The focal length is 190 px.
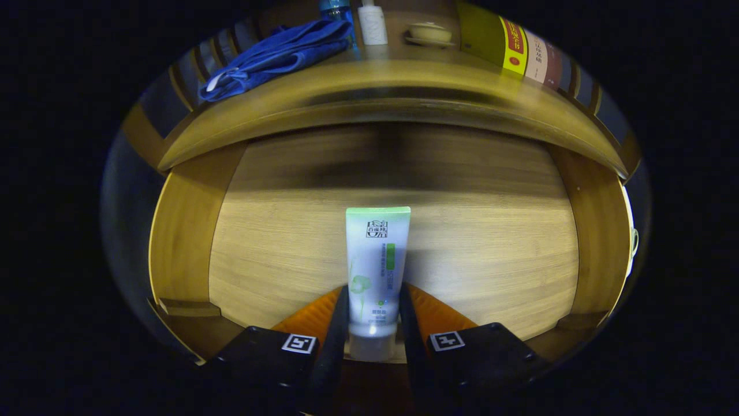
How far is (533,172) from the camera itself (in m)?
0.156

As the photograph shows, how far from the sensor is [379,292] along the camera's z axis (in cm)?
10.3

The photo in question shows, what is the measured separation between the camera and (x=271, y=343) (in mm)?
52

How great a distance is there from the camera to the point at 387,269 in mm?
102

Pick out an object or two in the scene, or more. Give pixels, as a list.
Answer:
- open drawer (277,243)
- small lidded dish (429,33)
- countertop (405,81)
- tube (376,271)
- blue cloth (277,55)
- bottle (372,23)

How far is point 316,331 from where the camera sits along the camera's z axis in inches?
2.76

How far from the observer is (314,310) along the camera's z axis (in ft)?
0.305

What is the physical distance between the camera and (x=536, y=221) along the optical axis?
138 millimetres
